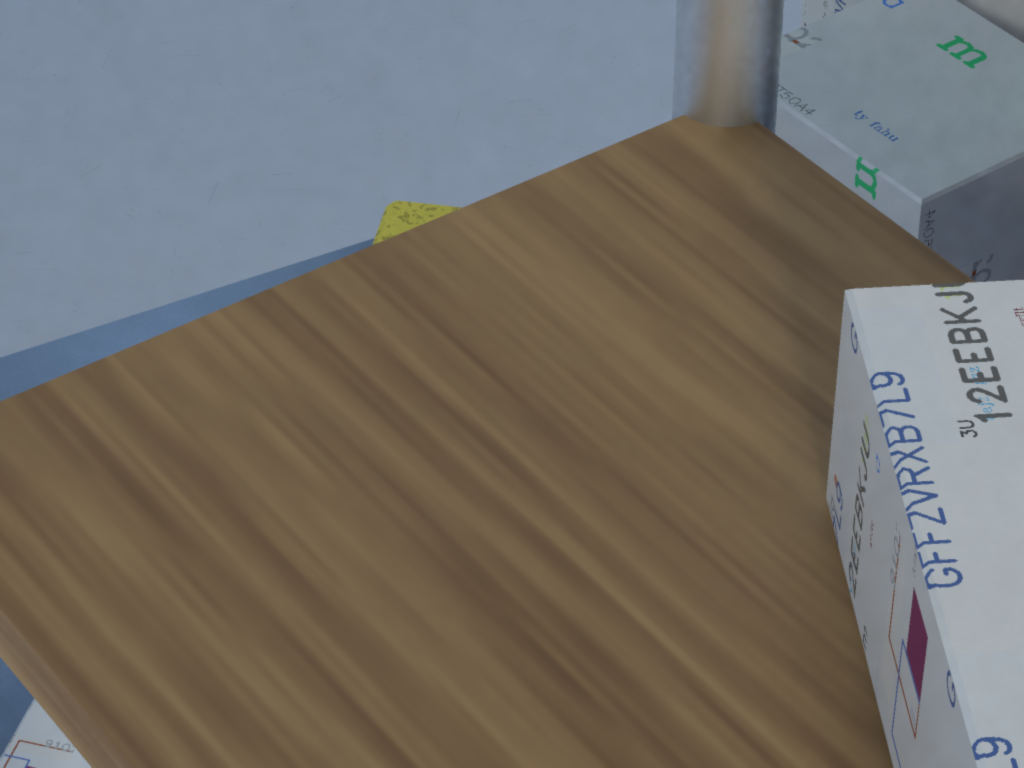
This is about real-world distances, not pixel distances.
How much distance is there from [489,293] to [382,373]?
0.024 metres

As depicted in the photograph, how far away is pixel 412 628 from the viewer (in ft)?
1.303

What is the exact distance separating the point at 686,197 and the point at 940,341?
0.095 metres

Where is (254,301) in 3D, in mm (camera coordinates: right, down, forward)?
(-38, -12, 451)

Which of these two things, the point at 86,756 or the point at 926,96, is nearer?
the point at 86,756

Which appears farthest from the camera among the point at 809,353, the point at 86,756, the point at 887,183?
the point at 887,183

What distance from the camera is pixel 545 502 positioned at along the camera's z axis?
0.416 m

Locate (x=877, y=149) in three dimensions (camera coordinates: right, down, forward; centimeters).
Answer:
(8.4, -5.4, 69.9)

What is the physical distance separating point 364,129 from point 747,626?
6.937 feet

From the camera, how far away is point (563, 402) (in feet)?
1.420

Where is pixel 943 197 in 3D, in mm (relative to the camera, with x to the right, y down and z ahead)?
(98, -42, 688)

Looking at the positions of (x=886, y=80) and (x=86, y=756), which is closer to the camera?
(x=86, y=756)

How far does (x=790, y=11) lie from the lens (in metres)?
2.630

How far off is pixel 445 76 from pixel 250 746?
2.193 meters

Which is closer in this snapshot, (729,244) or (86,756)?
(86,756)

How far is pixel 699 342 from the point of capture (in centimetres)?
44.3

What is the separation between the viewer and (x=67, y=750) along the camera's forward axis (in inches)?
27.89

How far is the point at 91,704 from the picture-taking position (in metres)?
0.387

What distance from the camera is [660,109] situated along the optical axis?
8.251 ft

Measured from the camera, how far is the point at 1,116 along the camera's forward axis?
2.507 metres

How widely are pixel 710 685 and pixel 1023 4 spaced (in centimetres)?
40.9

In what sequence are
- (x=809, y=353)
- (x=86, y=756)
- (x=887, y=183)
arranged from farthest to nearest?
(x=887, y=183), (x=809, y=353), (x=86, y=756)

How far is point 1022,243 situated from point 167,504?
1.143 ft
